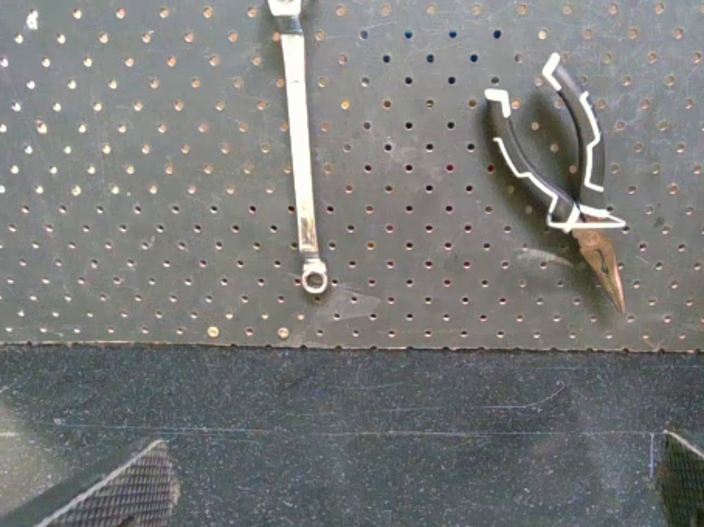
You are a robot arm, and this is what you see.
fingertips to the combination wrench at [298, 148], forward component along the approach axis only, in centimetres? 24.2 cm along the approach axis.
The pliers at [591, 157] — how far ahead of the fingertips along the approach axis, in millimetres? The pliers at [591, 157]: 225 mm.
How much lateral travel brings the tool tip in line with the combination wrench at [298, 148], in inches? Best guess: 3.2 in left.
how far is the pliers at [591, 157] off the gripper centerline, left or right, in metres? Estimate: 0.093 m right.
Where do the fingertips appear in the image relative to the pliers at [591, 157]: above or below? The fingertips appear below the pliers at [591, 157] in the image.
